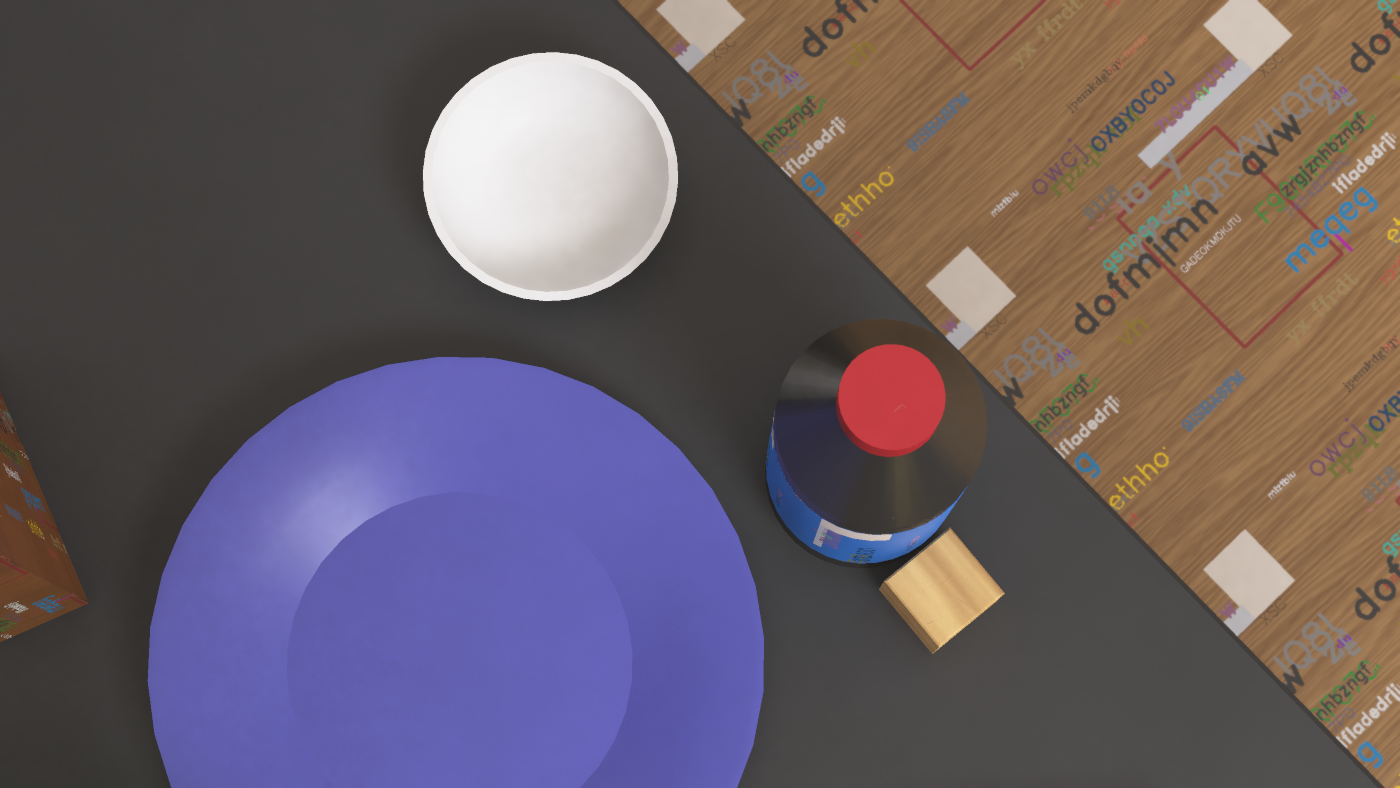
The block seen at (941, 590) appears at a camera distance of 980 millimetres.
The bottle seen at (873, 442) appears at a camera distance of 861 millimetres.
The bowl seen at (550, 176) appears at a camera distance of 1025 millimetres.
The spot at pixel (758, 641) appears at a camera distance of 985 millimetres.
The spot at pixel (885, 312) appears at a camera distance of 1022 millimetres.
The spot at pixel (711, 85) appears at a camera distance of 1931 millimetres.
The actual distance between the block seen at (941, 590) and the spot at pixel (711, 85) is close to 987 millimetres.
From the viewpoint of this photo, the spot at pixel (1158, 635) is 1005 millimetres away.
